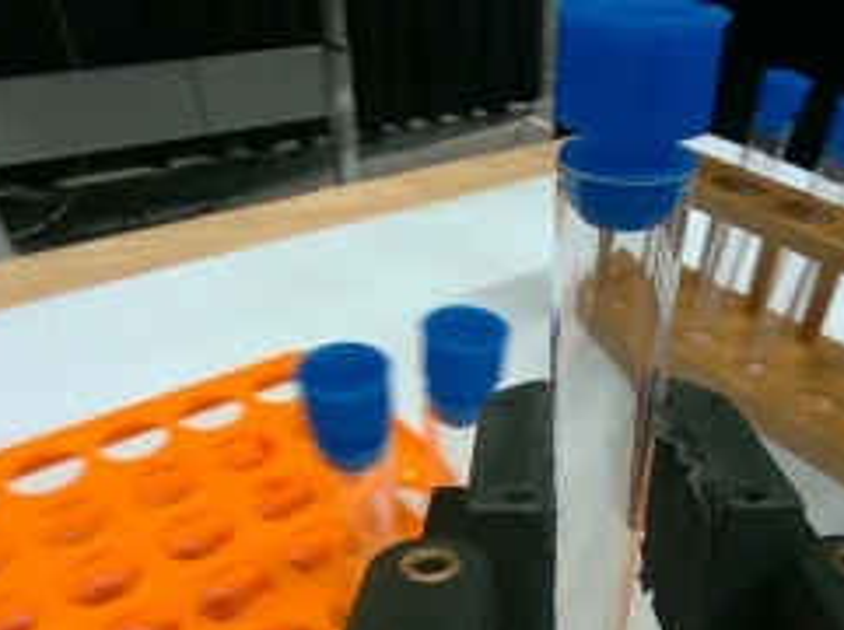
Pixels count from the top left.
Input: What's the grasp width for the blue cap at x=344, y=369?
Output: approx. 0.5 in
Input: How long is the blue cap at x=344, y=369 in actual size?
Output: approx. 0.9 in
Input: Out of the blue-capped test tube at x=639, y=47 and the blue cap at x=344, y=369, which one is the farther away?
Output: the blue cap
